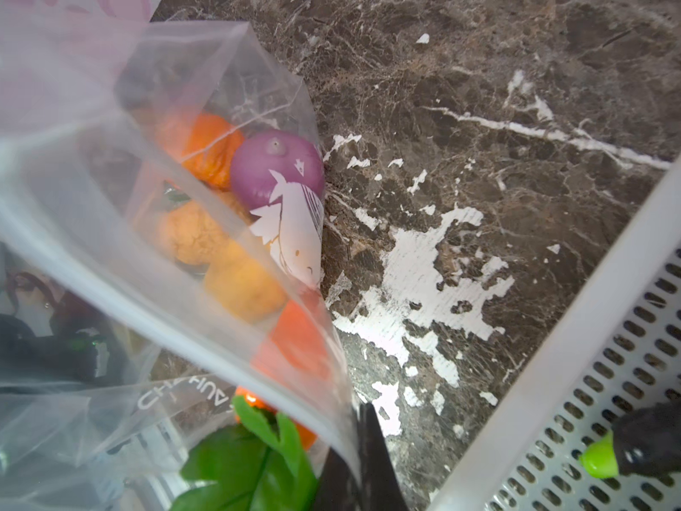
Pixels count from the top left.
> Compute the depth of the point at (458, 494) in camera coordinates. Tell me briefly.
Somewhere near 10.2 cm.
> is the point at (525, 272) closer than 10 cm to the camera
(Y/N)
N
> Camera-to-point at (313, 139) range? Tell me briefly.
That's 26.9 cm.
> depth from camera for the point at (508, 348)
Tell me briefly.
Approximately 18.9 cm.
